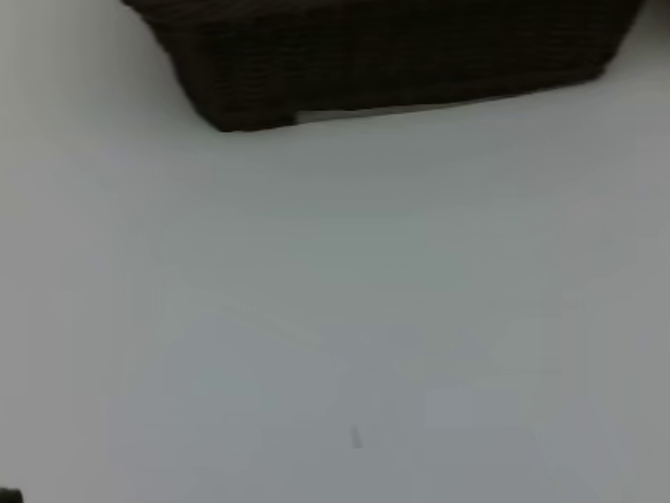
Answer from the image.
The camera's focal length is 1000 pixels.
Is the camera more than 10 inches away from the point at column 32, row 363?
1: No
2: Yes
2: Yes
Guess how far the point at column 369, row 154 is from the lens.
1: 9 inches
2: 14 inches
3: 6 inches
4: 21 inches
4: 21 inches
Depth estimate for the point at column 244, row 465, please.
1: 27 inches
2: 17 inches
2: 17 inches
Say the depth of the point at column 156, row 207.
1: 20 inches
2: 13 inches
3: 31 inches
1: 20 inches
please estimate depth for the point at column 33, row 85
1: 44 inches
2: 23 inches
2: 23 inches
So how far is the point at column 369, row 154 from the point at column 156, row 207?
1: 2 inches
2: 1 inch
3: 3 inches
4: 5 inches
4: 5 inches
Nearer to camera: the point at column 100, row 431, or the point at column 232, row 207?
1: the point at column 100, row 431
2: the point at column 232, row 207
1: the point at column 100, row 431
